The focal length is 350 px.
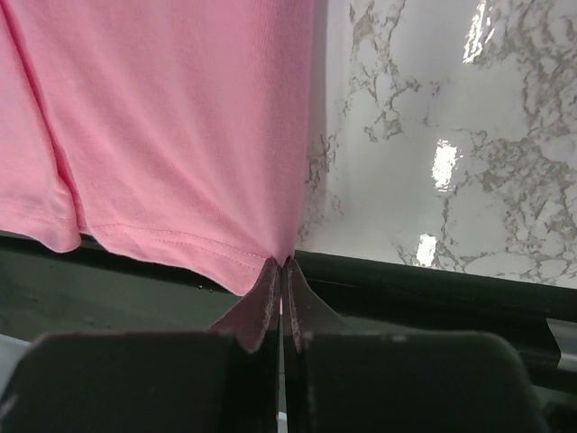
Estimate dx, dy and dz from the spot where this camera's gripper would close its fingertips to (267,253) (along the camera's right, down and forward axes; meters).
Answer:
(-0.006, -0.006, 0.000)

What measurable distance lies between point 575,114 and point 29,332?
395mm

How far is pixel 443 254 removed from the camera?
142mm

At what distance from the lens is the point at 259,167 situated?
5.07 inches

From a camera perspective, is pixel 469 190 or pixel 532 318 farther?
pixel 532 318

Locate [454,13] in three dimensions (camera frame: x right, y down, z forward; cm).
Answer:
(4.6, -5.5, 9.5)

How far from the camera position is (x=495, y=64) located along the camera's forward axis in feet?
0.325

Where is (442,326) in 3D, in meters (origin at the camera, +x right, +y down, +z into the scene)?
(0.072, 0.050, 0.162)

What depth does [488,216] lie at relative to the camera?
12.7cm

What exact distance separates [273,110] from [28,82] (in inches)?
4.41

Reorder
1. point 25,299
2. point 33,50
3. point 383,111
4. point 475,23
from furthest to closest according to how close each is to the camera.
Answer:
point 25,299 → point 33,50 → point 383,111 → point 475,23

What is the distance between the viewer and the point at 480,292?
14.8 centimetres

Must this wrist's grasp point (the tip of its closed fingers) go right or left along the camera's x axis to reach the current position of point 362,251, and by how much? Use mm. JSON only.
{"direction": "right", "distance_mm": 35}

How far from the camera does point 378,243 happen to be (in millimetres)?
148

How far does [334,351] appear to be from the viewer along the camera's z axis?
1.30 inches

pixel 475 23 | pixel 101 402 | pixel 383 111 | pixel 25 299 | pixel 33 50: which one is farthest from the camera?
pixel 25 299

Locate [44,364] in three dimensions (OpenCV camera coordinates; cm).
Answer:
(-2.3, 1.4, 3.2)

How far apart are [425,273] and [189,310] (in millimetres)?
139

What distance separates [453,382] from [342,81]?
102 mm

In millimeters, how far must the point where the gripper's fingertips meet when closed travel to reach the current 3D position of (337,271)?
31

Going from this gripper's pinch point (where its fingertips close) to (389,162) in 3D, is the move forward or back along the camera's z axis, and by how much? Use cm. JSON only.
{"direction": "back", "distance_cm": 2.3}

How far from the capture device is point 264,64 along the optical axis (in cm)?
10.9

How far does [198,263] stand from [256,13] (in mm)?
112

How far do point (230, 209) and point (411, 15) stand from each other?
0.305ft

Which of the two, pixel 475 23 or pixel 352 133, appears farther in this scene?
pixel 352 133

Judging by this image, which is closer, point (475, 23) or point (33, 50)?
point (475, 23)

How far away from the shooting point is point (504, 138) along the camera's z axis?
110 mm
